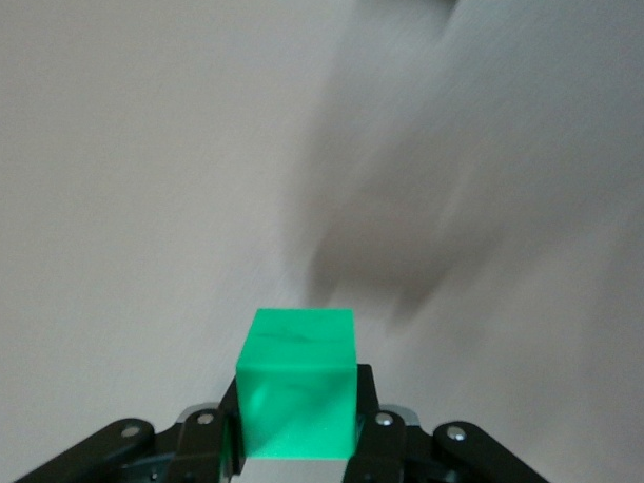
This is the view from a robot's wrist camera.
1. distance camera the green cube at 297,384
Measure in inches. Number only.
4.5
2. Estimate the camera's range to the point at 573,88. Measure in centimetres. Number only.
15.3
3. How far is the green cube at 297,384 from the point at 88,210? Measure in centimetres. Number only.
16.5
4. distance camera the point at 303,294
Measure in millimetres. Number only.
201
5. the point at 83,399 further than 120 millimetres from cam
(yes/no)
Yes
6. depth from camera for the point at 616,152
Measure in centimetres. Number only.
15.3
